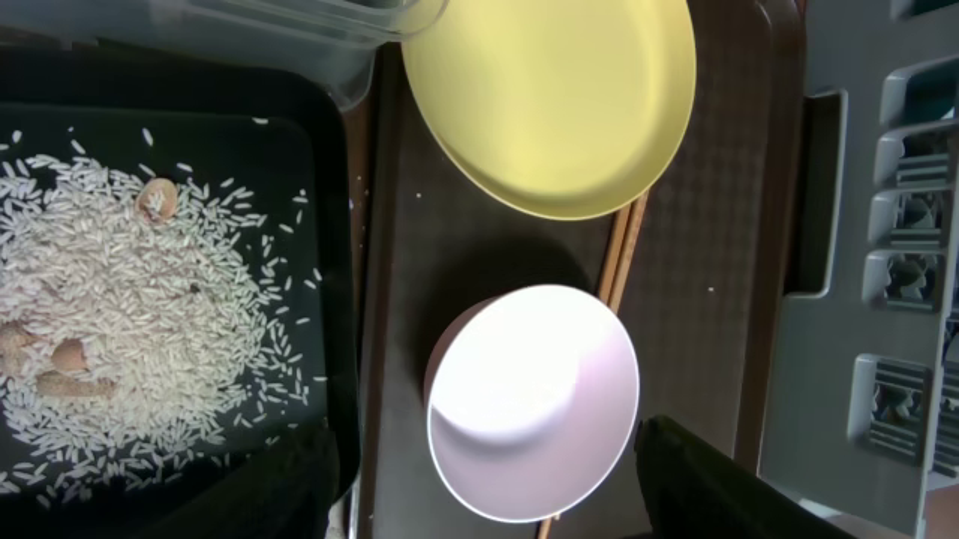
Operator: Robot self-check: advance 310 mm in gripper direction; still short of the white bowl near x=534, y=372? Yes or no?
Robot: No.
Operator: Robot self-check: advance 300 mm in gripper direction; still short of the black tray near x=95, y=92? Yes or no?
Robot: No.
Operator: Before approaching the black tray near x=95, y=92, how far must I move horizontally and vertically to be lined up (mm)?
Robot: 152 mm to the left / 52 mm up.
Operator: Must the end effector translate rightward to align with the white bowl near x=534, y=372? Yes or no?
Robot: Yes.
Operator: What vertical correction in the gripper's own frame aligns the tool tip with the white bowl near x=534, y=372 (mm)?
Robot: 106 mm down.
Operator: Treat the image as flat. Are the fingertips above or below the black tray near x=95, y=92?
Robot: Below.
